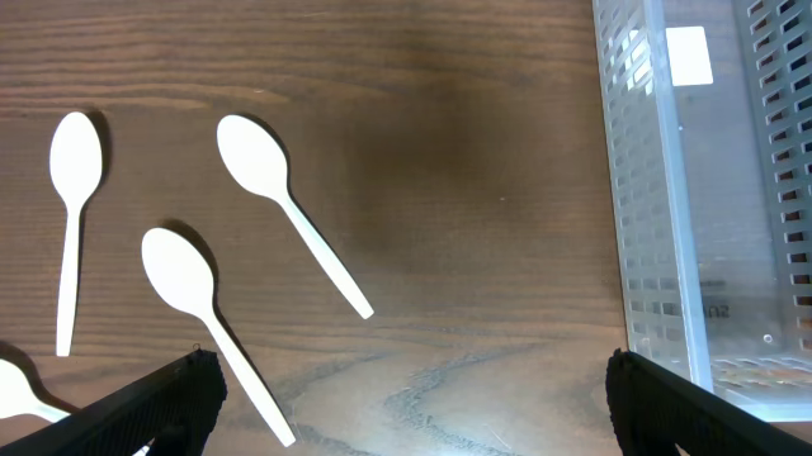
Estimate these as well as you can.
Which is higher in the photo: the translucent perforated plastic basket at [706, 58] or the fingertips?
The translucent perforated plastic basket at [706, 58].
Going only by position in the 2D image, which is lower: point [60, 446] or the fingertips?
Point [60, 446].
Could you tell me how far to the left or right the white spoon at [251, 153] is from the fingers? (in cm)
Left 11.2 centimetres.
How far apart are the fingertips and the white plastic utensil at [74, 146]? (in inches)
12.9 inches.
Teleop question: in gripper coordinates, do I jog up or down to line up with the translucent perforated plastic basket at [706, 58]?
Up.
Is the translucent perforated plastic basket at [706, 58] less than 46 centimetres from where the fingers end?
Yep.
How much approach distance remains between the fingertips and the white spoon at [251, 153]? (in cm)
21.5 centimetres.
